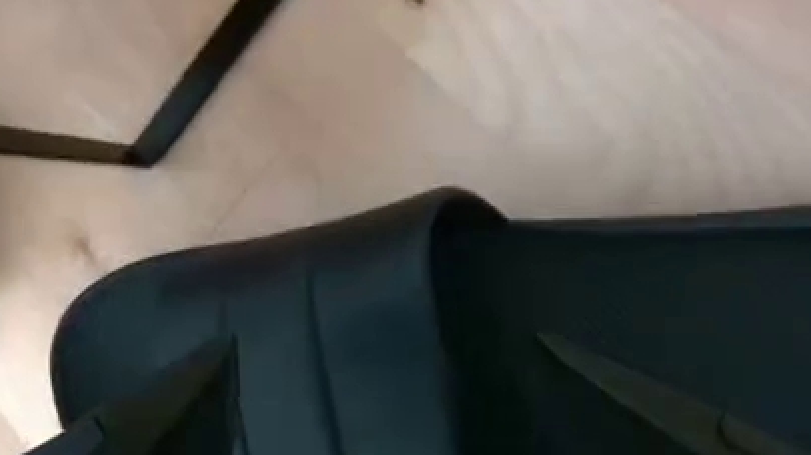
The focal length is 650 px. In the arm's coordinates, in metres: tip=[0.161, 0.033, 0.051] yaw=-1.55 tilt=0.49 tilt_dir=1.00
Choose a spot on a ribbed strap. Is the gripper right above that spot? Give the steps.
Ribbed strap: pixel (354, 346)
Spot straight below the gripper: (421, 325)
Error right in the image ≈ -0.015 m
Error up in the image ≈ -0.006 m
Image right, in the arm's axes = (cos(yaw), sin(yaw)) = (cos(-1.55), sin(-1.55)) = (0.021, -1.000)
Image up, in the arm's axes = (-sin(yaw), cos(yaw)) = (1.000, 0.021)
Move = error right × image right + error up × image up = -0.015 × (0.021, -1.000) + (-0.006) × (1.000, 0.021) = (-0.006, 0.015) m
Target = tip + move = (0.161, 0.033) + (-0.006, 0.015) = (0.155, 0.048) m
Length of the move = √((-0.006)² + 0.015²) = 0.016 m
Lined up (within 0.02 m)? 0.016 < 0.02, so yes
